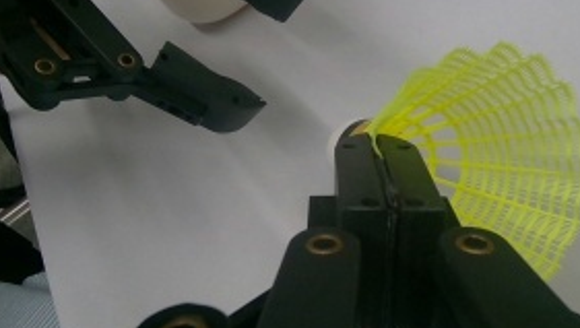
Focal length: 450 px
**Depth to the shuttlecock located at 506,151, please. [inches]**
5.8

**Estimate how far from the lens pixel 333,87 is. [inches]**
9.1

**Find out if pixel 554,34 is farther than 10in from the camera
Reply YES or NO.**
NO.

**Of pixel 349,176 and pixel 147,137, which one is farther from the camera?**
pixel 147,137

**Checking: how far is pixel 29,161 from my camera right now in inches?**
11.8

**distance the shuttlecock located at 506,151 and pixel 333,87
[inches]**
4.1

**how far is it pixel 554,34 to pixel 29,161
[inches]**
12.2

